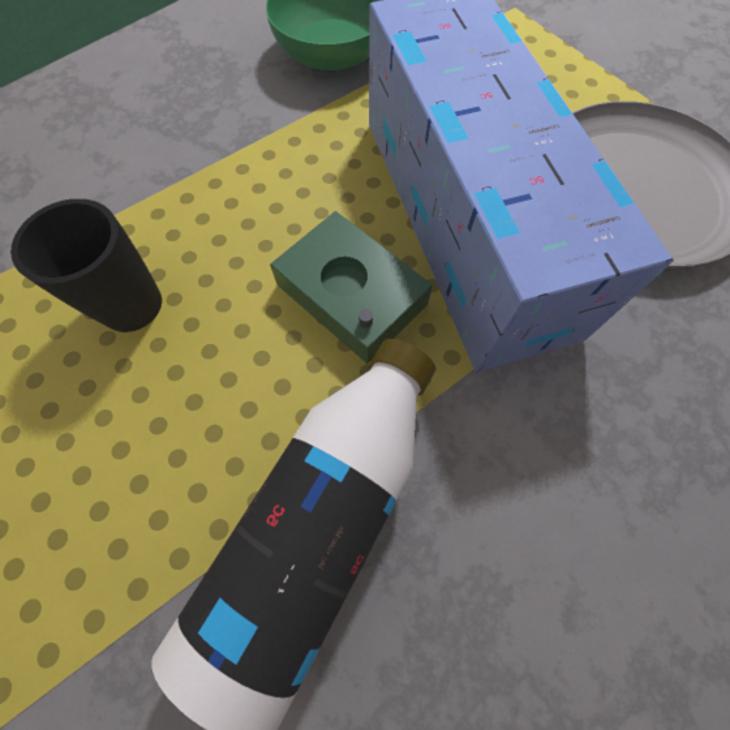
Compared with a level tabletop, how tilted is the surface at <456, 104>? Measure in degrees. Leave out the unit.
0
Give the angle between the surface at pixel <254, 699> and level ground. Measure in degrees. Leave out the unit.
35
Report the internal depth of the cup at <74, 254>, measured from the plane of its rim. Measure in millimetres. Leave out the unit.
58
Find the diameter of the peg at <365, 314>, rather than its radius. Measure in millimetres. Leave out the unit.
7
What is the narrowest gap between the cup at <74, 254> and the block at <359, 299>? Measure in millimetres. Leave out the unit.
66
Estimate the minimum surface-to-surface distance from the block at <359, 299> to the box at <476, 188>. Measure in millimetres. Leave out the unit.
10
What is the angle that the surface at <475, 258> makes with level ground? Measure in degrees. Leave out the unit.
90
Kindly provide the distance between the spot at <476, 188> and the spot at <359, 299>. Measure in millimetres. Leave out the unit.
80
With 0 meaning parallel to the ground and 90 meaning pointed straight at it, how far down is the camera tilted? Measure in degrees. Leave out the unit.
68
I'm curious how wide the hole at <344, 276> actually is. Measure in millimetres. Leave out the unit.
26
